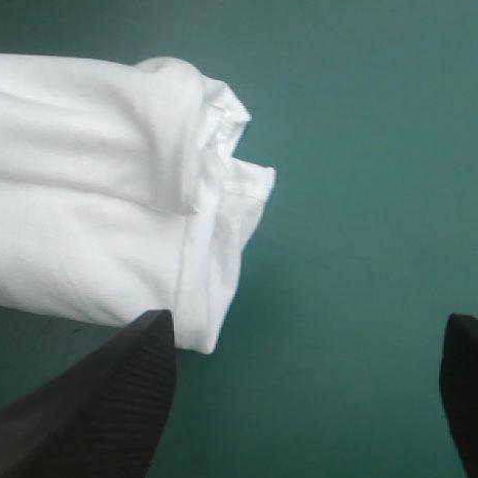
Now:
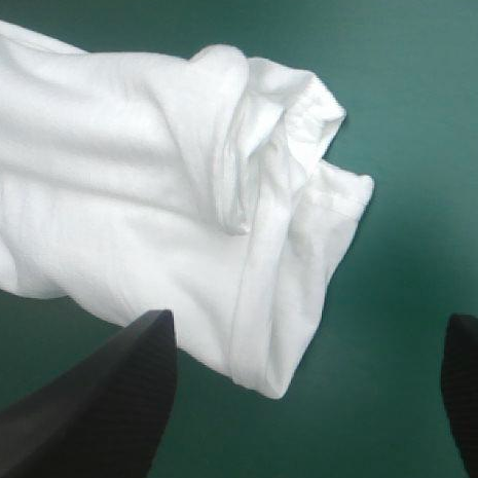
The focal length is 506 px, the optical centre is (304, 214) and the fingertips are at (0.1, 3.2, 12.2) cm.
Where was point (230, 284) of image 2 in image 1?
[172, 259]
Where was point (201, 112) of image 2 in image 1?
[169, 113]
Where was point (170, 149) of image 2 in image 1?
[138, 143]
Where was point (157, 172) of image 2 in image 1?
[118, 163]
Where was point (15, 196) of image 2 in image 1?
out of view
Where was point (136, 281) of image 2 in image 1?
[80, 264]
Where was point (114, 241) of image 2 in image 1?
[58, 228]
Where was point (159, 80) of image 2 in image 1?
[125, 87]
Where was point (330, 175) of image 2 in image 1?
[242, 167]
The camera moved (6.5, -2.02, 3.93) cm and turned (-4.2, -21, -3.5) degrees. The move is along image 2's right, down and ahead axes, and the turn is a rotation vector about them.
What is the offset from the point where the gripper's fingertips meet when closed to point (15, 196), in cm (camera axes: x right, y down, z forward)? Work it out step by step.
Match in image 1: out of view, so can't triangulate
Depth ≈ 23.9 cm
Right of the camera ≈ -13.5 cm
Down from the camera ≈ -0.8 cm
From the fingertips = (right, down, depth) - fingertips = (-13.5, -0.8, 23.9) - (0.1, 3.2, 12.2) = (-13.6, -4.0, 11.7) cm
Is that point where the fingertips would close? no
